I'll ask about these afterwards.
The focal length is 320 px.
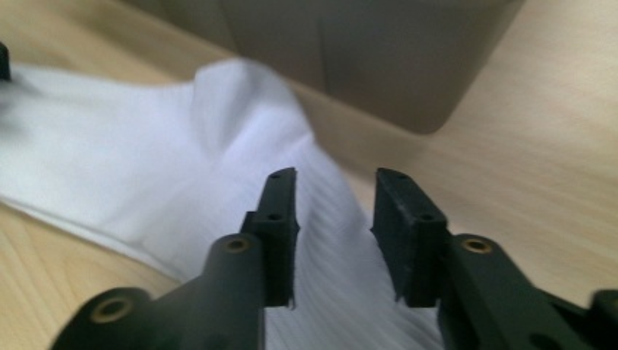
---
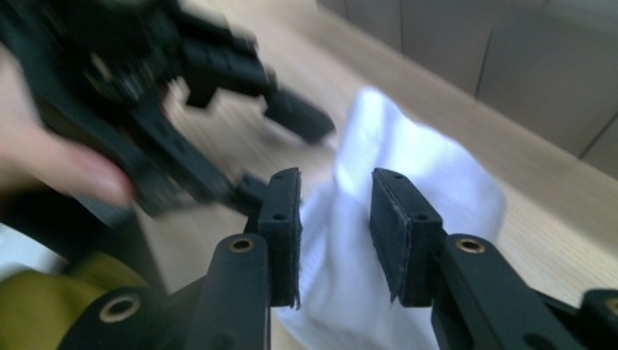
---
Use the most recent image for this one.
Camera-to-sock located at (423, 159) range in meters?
The camera is 0.131 m from the sock located at (423, 159).
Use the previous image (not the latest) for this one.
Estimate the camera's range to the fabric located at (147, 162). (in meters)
I'd say 0.143 m.
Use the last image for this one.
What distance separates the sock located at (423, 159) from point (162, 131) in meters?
The distance is about 0.107 m.
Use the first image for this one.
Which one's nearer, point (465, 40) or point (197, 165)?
That's point (465, 40).
